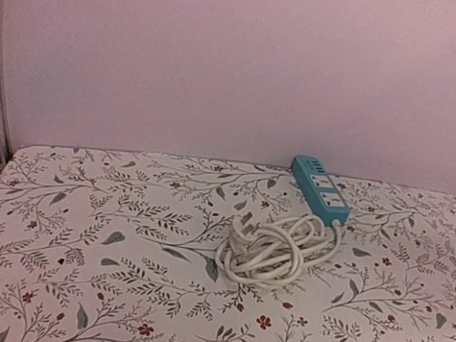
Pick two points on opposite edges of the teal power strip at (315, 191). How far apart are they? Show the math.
Actual size ≈ 5.7 cm
Edge pixels: (305, 198), (333, 182)
Apparent size = sqrt((333 - 305)^2 + (198 - 182)^2) = 32 px
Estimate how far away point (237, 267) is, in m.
0.372
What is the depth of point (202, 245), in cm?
41.1
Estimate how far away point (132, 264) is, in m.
0.355
